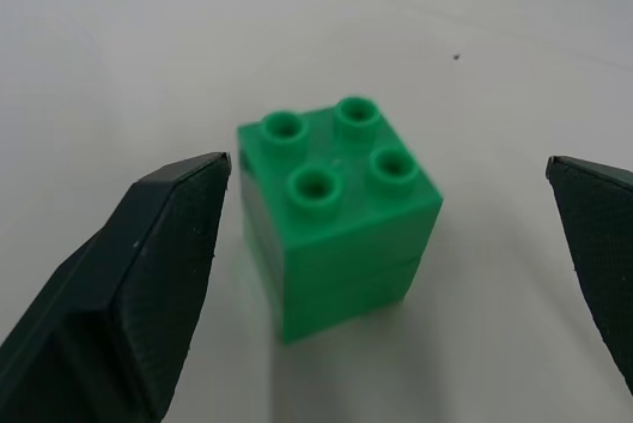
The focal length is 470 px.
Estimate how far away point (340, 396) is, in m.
0.10
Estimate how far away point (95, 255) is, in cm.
6.1
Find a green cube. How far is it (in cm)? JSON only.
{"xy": [338, 213], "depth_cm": 8.6}
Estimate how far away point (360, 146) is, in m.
0.10
